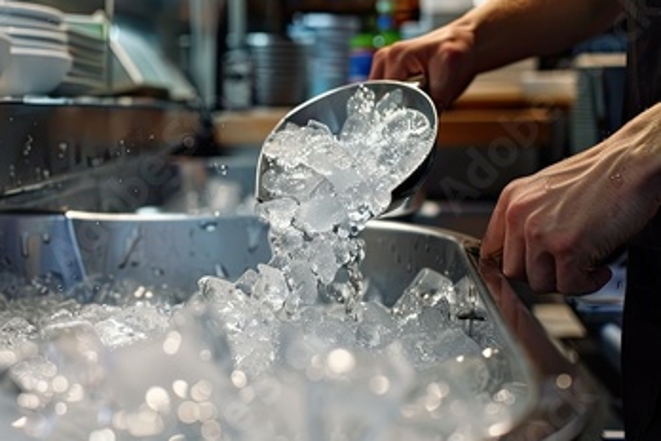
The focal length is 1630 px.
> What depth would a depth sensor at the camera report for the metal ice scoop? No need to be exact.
1.5 m
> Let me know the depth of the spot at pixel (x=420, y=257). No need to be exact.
1.4 m
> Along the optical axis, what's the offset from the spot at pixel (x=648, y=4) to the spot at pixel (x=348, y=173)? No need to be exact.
-0.2 m
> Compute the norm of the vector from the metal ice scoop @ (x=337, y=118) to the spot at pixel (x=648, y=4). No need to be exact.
0.3 m
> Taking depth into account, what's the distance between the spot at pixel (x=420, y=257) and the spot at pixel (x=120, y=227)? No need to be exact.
0.3 m
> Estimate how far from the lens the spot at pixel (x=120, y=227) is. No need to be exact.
1.5 m
